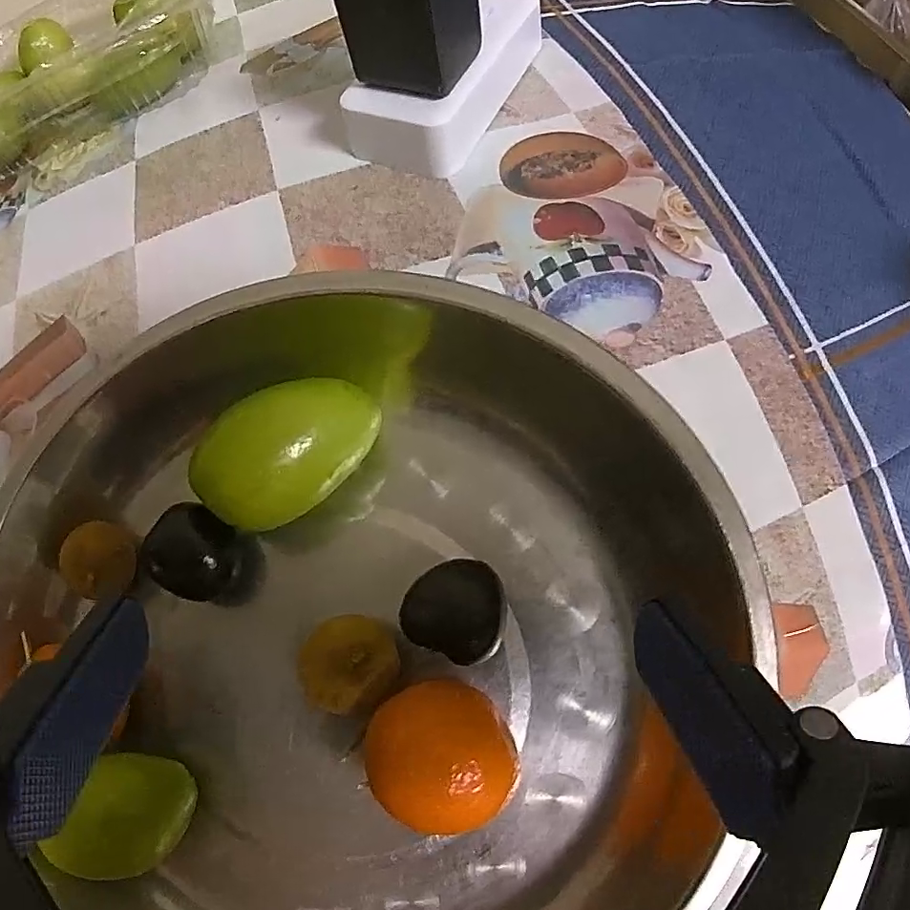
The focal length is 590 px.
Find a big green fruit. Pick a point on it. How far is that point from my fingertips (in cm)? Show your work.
Where the fingertips would meet: pixel (391, 595), depth ≈ 12.9 cm
Big green fruit: pixel (285, 446), depth ≈ 15.0 cm
Ahead = object depth − fingertip depth = 15.0 − 12.9 = 2.1 cm
Right of the fingertips ≈ -2.7 cm
Down from the fingertips ≈ -3.3 cm
Straight-line distance = √(ahead² + right² + down²) = √(2.1² + (-2.7)² + (-3.3)²) = 4.8 cm
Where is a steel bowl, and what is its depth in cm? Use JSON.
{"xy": [524, 451], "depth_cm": 16.5}
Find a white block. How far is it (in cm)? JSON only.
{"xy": [424, 136], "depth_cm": 19.3}
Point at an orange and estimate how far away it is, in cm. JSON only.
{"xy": [439, 756], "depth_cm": 11.3}
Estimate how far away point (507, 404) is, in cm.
16.4
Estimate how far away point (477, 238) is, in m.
0.199
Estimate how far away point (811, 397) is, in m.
0.159
